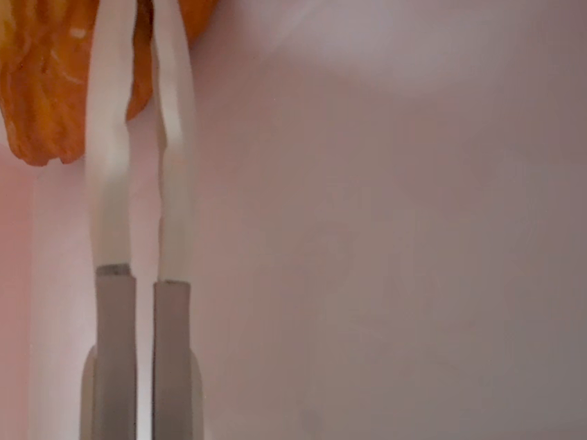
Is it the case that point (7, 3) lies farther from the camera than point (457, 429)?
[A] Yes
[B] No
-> B
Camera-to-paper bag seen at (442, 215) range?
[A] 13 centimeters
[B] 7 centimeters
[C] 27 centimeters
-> A
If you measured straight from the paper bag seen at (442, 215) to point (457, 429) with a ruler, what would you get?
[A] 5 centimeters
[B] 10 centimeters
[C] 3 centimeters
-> A
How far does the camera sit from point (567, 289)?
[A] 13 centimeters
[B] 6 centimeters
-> A
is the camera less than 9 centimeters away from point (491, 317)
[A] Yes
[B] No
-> B
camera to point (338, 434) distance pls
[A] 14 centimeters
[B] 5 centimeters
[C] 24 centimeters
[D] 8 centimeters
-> A
